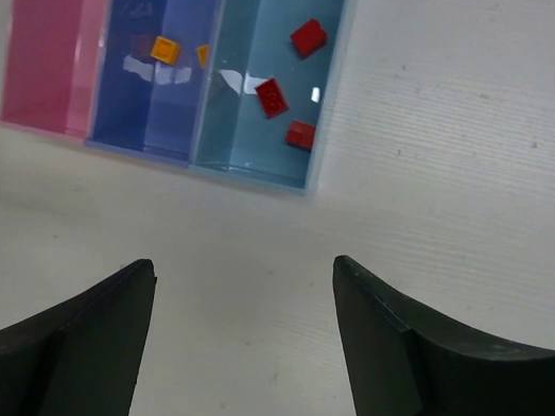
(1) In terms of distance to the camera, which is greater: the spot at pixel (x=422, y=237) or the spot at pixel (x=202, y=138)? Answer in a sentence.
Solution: In terms of distance to the camera, between the spot at pixel (x=422, y=237) and the spot at pixel (x=202, y=138) the larger belongs to the spot at pixel (x=422, y=237).
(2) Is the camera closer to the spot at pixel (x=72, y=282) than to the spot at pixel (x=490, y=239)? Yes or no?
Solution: no
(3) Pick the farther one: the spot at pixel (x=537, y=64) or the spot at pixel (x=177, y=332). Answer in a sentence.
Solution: In this photo, of the spot at pixel (x=537, y=64) and the spot at pixel (x=177, y=332), the more distant one is the spot at pixel (x=177, y=332).
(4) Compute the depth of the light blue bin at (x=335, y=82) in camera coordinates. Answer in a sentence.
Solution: The image puts the light blue bin at (x=335, y=82) at a depth of 294 mm.
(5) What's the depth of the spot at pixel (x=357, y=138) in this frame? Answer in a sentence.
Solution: In camera coordinates, the spot at pixel (x=357, y=138) has a depth of 308 mm.
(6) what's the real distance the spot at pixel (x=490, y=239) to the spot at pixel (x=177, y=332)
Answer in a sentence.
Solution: Going straight from the spot at pixel (x=490, y=239) to the spot at pixel (x=177, y=332) covers 252 mm.
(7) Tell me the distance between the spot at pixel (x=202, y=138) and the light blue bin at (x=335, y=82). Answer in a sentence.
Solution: The distance of the spot at pixel (x=202, y=138) from the light blue bin at (x=335, y=82) is about 104 mm.
